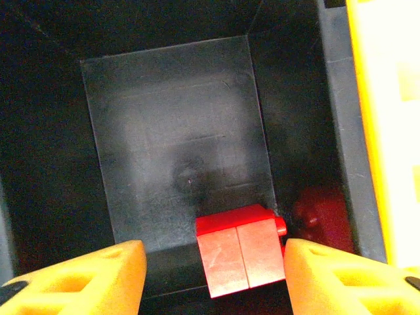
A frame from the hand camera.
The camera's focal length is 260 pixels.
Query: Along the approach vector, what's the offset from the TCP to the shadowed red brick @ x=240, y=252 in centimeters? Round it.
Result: 2 centimeters.
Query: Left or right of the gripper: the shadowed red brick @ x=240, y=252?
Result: Right.
